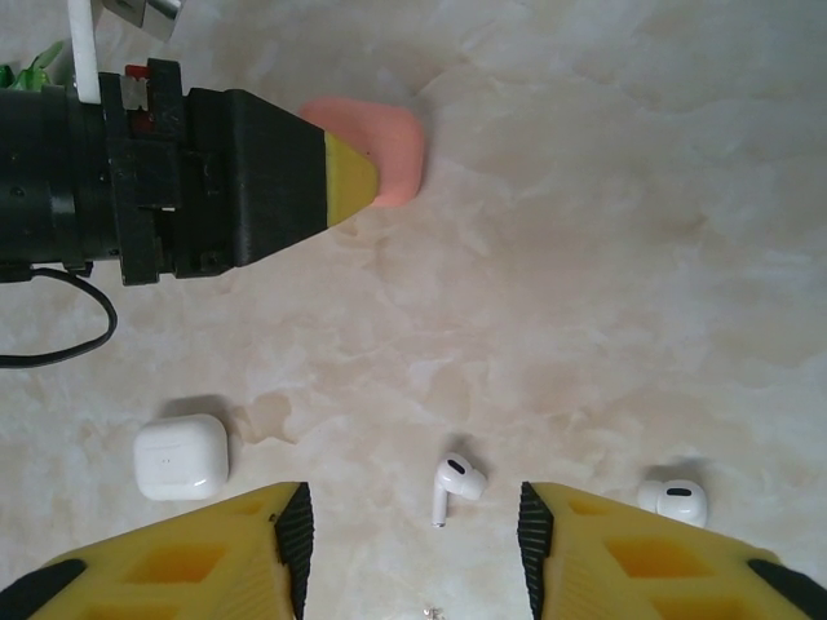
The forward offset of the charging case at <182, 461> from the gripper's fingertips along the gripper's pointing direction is 13.6 cm.
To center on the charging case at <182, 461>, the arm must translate left.
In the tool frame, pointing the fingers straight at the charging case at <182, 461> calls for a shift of 12.1 cm to the left and 11.1 cm down.
